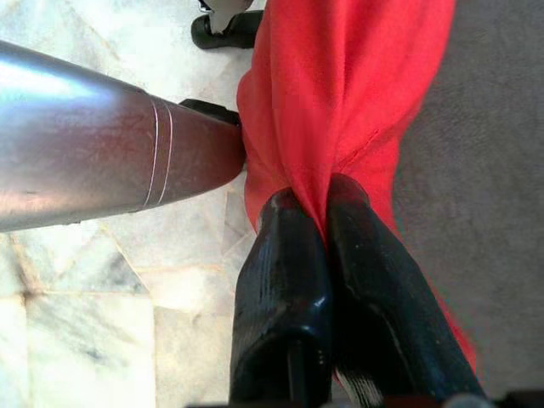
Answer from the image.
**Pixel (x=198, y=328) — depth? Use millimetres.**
I'd say 722 mm.

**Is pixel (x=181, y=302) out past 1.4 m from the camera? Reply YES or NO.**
NO.

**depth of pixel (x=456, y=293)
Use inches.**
Looks like 10.3 in.

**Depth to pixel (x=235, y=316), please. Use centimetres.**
It's 6.5 cm away.

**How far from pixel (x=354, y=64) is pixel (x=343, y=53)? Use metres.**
Somewhere around 0.008 m.

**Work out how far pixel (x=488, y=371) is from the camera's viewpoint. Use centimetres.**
25.8 cm.

